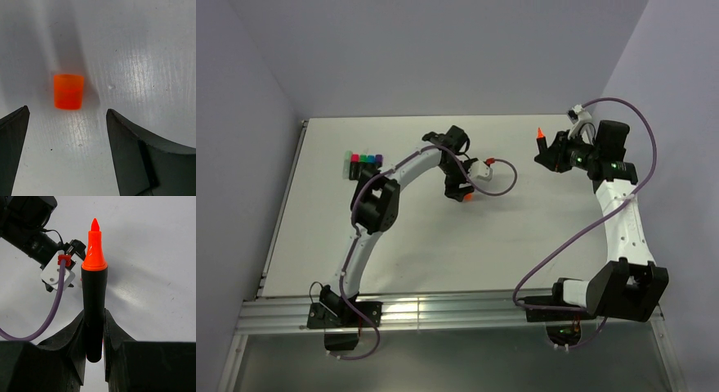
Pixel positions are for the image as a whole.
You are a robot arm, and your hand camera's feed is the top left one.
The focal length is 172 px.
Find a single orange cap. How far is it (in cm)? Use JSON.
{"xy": [68, 92], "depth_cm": 15.3}
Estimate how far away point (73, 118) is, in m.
0.175
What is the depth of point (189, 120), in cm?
17.6
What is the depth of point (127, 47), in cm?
15.5
